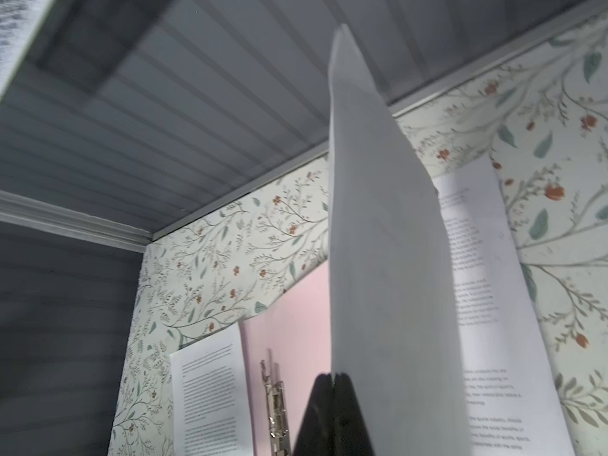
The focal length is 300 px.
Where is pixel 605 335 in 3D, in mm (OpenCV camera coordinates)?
(254, 85, 224)

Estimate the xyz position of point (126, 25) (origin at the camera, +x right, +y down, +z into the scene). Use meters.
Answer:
(-0.202, -0.220, 0.360)

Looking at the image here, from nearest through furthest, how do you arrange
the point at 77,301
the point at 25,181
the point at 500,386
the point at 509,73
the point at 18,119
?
the point at 500,386 → the point at 509,73 → the point at 18,119 → the point at 25,181 → the point at 77,301

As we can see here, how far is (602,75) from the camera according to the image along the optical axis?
0.876ft

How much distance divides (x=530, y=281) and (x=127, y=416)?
79.2 cm

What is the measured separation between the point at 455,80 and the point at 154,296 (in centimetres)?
75.5

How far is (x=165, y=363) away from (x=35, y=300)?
1.070ft

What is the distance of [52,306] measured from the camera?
0.728m

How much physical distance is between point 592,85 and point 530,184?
112mm

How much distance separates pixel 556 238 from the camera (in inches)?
10.30

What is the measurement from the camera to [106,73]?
1.373 ft

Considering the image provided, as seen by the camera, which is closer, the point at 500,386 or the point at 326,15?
the point at 500,386

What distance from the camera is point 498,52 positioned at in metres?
0.353

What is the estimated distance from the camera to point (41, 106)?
47.2 centimetres

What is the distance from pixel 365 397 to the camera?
104 mm

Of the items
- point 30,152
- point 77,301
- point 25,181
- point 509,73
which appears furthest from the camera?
point 77,301

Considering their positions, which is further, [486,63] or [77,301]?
[77,301]

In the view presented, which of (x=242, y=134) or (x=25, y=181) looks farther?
(x=25, y=181)

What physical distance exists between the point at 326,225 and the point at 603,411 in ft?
1.140

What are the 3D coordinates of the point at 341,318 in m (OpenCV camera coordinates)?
(0.013, 0.029, 0.100)

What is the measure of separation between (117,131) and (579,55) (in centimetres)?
64.6

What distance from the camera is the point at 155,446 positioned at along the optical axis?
0.590 m

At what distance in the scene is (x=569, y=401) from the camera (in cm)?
23.0
